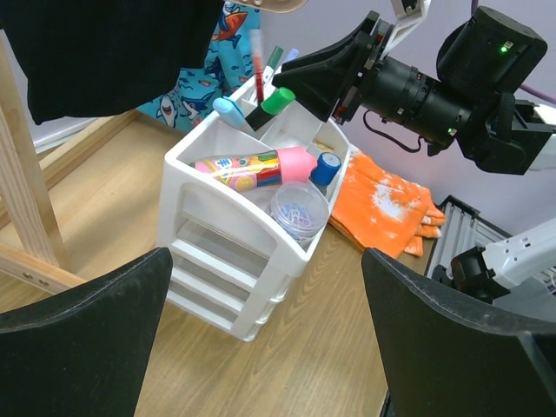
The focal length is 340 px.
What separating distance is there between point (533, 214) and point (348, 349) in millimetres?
635

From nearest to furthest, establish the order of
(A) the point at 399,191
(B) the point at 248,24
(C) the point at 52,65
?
(C) the point at 52,65, (B) the point at 248,24, (A) the point at 399,191

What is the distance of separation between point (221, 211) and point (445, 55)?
26.4 cm

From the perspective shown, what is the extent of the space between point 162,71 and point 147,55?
27 mm

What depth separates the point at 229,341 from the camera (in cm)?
48.9

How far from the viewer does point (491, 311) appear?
0.261 ft

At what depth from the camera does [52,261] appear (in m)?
0.421

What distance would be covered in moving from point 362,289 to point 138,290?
55.9cm

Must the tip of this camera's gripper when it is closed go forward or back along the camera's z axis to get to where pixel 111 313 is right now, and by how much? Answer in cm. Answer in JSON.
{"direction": "back", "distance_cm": 5.1}

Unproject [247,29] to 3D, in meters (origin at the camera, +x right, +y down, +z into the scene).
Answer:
(-0.054, -0.299, 0.551)

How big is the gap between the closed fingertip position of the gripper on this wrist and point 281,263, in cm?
20.0

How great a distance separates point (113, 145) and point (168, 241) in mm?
355

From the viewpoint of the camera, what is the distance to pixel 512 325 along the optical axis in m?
0.066

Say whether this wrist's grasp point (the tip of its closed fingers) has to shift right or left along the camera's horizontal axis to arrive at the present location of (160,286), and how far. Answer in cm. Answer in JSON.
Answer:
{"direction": "left", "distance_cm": 4.2}

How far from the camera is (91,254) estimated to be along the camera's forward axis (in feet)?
1.640

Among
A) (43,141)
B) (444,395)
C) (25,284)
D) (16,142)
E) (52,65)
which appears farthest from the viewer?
(43,141)

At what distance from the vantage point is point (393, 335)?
11.0cm

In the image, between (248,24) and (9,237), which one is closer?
(9,237)

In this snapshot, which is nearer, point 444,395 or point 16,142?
point 444,395

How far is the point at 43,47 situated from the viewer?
0.314m

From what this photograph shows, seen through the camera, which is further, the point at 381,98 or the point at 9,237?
the point at 9,237

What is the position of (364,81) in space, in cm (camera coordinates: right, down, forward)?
(8.3, -13.0, 33.6)

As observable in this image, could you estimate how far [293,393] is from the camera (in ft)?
1.545

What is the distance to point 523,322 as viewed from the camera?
0.068 meters

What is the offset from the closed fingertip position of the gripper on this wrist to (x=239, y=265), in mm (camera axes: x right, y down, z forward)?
(-42, 43, 249)

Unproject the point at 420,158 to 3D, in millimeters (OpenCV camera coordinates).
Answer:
(362, -140, 874)

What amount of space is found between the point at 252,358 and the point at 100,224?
314 mm
